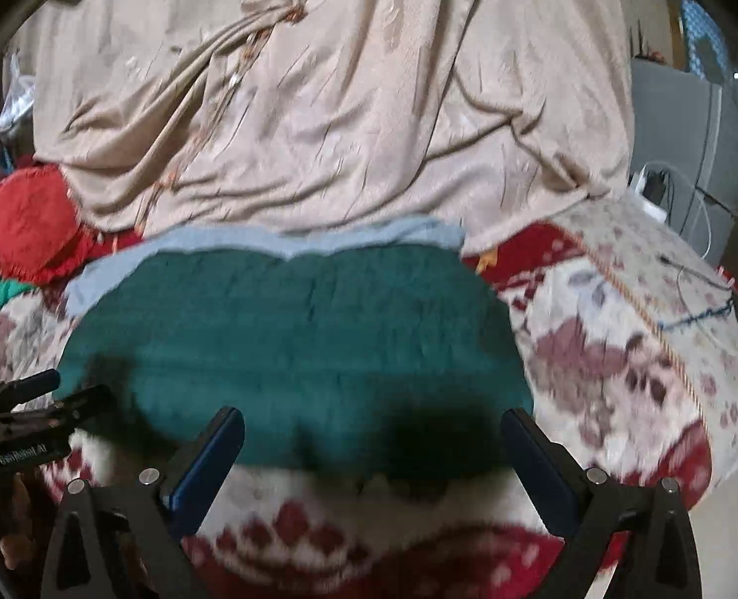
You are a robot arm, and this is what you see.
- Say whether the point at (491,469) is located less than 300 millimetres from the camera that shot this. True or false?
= true
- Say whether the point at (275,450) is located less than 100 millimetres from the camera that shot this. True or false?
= false
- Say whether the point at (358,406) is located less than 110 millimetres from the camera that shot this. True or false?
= false
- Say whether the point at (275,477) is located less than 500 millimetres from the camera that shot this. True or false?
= true
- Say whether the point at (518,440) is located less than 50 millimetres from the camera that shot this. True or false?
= false
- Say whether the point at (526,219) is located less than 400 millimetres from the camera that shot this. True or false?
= false
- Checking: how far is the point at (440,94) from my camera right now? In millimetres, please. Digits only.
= 448
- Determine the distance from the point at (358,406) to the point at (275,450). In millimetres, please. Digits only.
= 67
